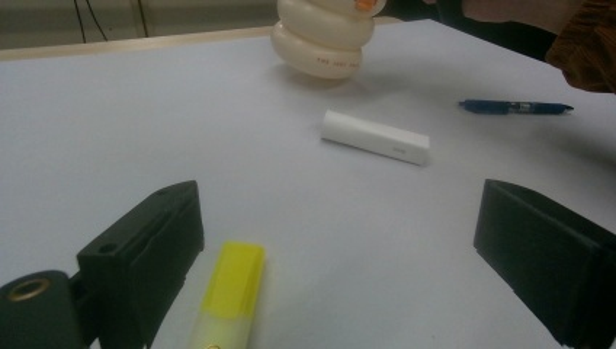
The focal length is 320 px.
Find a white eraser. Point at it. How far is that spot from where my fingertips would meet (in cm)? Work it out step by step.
Where the fingertips would meet: at (335, 195), depth ≈ 11.4 cm
White eraser: at (379, 138), depth ≈ 25.8 cm
Ahead = object depth - fingertip depth = 25.8 - 11.4 = 14.4 cm
Right of the fingertips ≈ 4.9 cm
Down from the fingertips ≈ -3.7 cm
Total distance = √(ahead² + right² + down²) = √(14.4² + 4.9² + (-3.7)²) = 15.7 cm
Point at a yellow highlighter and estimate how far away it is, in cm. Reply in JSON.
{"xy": [221, 330], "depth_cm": 13.4}
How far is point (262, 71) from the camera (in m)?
0.367
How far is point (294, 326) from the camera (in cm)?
15.3
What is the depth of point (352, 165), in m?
0.254
